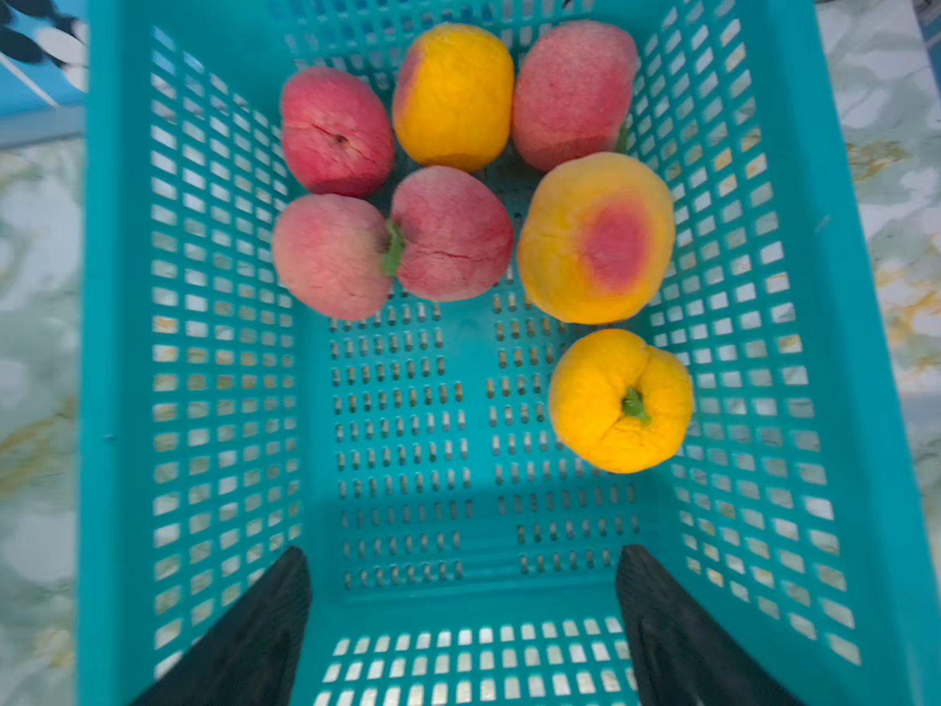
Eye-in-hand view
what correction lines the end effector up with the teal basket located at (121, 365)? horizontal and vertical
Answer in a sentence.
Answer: Shift it 11.6 cm to the left and 2.0 cm up.
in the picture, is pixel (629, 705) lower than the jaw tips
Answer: Yes.
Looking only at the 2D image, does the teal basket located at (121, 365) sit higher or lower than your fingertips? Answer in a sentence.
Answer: In the 2D image, the teal basket located at (121, 365) appears higher than the fingertips.
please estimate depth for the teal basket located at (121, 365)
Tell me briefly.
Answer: 13.6 cm or so.
